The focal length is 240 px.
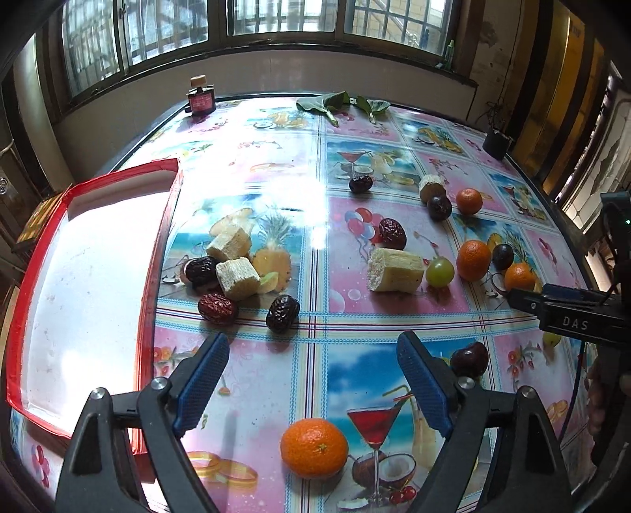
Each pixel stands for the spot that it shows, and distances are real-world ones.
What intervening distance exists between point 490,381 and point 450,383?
12.8 centimetres

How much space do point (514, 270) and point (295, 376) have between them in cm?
21.9

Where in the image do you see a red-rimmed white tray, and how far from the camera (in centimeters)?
[158,253], 17.2 centimeters

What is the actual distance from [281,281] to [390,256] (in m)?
0.083

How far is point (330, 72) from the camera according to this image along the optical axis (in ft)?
2.937

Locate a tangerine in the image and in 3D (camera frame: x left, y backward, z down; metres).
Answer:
(314, 448), at (-0.001, -0.094, 0.088)

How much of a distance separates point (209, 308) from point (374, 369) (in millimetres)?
117

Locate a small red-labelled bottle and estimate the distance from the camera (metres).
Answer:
[201, 99], 0.380 metres

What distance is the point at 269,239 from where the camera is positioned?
8.22 inches

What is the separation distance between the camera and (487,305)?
0.585ft

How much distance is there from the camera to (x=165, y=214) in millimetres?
188

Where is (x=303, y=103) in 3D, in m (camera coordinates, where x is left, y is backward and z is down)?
(0.020, -0.414, -0.332)

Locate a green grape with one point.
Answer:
[439,271]

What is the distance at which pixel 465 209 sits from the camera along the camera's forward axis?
241 mm

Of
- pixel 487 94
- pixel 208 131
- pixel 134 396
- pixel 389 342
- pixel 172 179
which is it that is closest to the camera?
pixel 134 396

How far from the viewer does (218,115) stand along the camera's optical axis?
0.397 metres

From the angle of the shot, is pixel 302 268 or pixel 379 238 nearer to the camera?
pixel 302 268

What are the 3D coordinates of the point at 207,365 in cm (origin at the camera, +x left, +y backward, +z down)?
(4.2, -8.5, 3.9)

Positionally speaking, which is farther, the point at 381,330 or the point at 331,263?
the point at 331,263

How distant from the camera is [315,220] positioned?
22.4cm

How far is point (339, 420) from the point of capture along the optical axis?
5.07 inches
